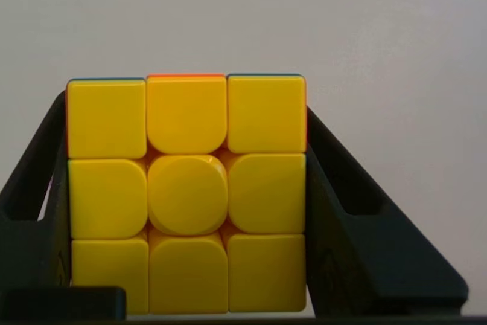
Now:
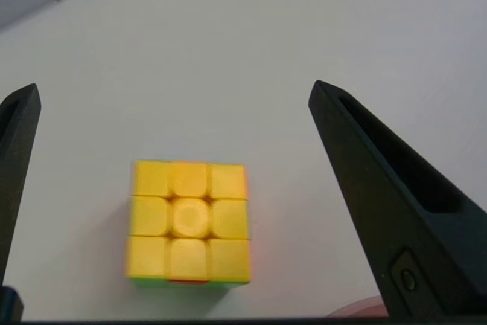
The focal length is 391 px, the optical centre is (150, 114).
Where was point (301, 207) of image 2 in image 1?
hidden
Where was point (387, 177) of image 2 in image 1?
on the gripper
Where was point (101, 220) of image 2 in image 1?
hidden
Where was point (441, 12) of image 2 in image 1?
out of view
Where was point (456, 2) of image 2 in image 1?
out of view
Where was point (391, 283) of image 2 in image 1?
on the gripper
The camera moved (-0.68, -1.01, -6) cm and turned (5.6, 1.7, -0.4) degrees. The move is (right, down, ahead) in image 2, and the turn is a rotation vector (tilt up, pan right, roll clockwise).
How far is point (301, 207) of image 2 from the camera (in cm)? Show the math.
Same point in image 1: hidden, so can't triangulate
Estimated depth ≈ 24.2 cm
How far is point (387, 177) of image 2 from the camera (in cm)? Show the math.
Same point in image 1: it moves with the camera, so can't triangulate
Estimated depth ≈ 8.2 cm
